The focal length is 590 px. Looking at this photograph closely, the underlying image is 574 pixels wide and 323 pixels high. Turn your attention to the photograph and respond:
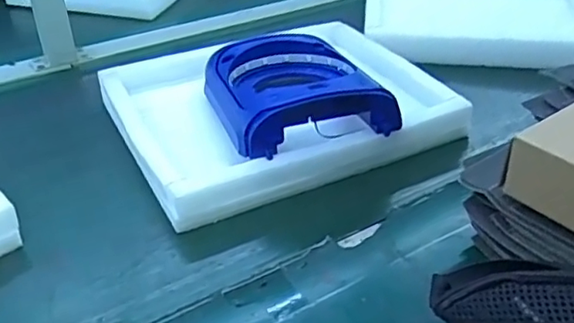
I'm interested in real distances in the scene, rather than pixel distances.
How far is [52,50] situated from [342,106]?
421 mm

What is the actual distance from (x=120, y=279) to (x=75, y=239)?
72mm

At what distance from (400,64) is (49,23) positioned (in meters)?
0.46

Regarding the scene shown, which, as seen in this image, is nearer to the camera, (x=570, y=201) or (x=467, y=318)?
(x=467, y=318)

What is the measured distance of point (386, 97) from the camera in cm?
59.4

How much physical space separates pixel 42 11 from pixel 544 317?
0.69 m

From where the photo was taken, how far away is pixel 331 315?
0.46 metres

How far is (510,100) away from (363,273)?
1.195 ft

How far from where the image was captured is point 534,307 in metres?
0.34

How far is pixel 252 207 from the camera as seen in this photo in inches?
22.68

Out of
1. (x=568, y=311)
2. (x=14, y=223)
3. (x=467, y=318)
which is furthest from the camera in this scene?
(x=14, y=223)

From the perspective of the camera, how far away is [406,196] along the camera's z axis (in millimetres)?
575

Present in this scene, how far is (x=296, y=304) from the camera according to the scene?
46.4cm

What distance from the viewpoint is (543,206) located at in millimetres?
438

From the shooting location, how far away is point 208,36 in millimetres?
901

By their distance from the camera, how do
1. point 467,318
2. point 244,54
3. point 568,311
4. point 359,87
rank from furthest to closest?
point 244,54 → point 359,87 → point 467,318 → point 568,311

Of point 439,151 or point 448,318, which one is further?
point 439,151

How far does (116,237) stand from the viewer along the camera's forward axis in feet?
1.79

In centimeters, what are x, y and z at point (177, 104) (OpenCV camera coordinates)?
(-12.4, -6.4, 67.1)

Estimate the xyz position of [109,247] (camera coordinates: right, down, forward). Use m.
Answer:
(-0.160, 0.078, 0.536)

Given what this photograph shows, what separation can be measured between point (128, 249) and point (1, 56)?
30.57 inches

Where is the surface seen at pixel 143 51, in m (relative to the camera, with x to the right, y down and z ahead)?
(-0.210, -0.161, 0.871)
